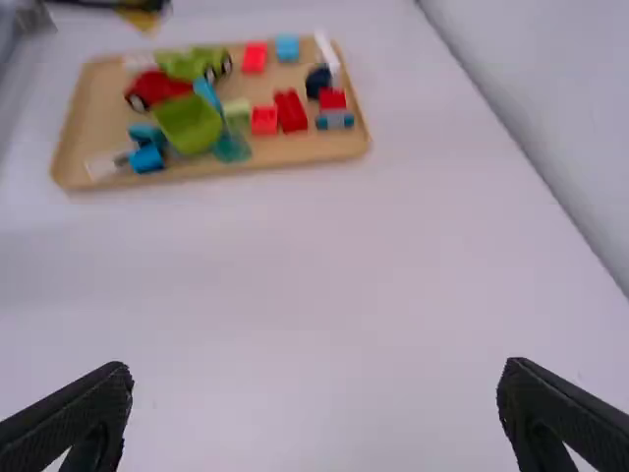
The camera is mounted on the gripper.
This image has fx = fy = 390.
Quick check: how far is the long white block @ (327,52) from the blue block @ (287,46)? A rough figure will do. Spell it out. Answer: eight centimetres
Quick check: how far is the red block @ (291,112) from the spot at pixel (137,435)? A rough figure will do. Spell it out. Answer: thirty-eight centimetres
Quick check: how far is the green block @ (190,124) from the red car @ (158,90)? A rough figure will do. Spell it out. Answer: eight centimetres
Quick check: how far is the spot at pixel (148,395) from the spot at pixel (315,28)? A rough figure will do. Spell it out. Answer: sixty centimetres
Quick check: how far is the spot at pixel (245,115) from the spot at pixel (95,93)? A rough figure will do. Spell it out. Answer: twenty-four centimetres
Quick check: how far is the spot at pixel (77,195) from the spot at pixel (297,134)? A rough figure will do. Spell it out. Answer: twenty-seven centimetres
